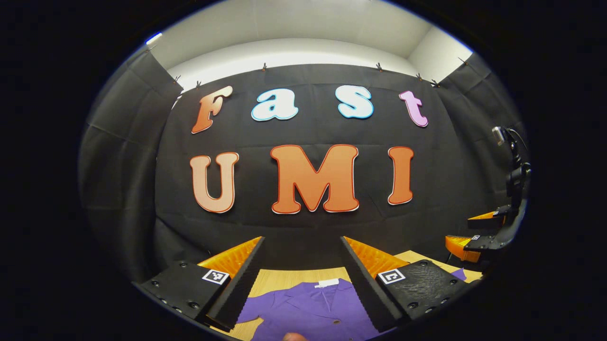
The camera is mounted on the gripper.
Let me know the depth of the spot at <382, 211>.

That's 9.7 inches.

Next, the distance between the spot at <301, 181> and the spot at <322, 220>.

Approximately 3.3 inches.

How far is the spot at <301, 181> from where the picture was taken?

Roughly 9.7 inches from the viewpoint.

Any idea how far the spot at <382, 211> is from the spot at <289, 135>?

Roughly 9.2 inches in a straight line.

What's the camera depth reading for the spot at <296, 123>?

That's 10.5 inches.

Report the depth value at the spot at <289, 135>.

Looks like 10.3 inches.

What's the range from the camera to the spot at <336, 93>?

Its depth is about 10.7 inches.

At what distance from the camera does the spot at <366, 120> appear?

10.2 inches or so.

